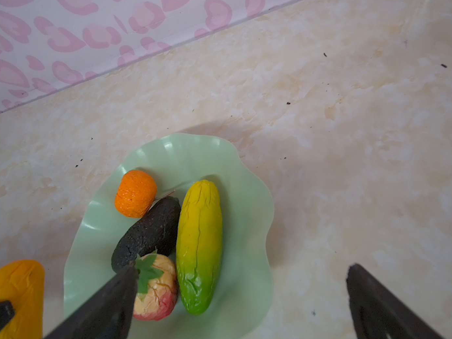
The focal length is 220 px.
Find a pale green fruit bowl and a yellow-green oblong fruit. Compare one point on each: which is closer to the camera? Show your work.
Pale green fruit bowl: pixel (181, 159), depth ≈ 27.1 cm
Yellow-green oblong fruit: pixel (199, 241), depth ≈ 21.7 cm
Comparison: 21.7 < 27.1
Closer: yellow-green oblong fruit
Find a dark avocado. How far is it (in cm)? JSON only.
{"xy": [151, 235], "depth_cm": 23.5}
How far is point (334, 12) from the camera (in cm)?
37.3
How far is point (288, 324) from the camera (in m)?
0.210
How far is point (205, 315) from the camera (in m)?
0.216
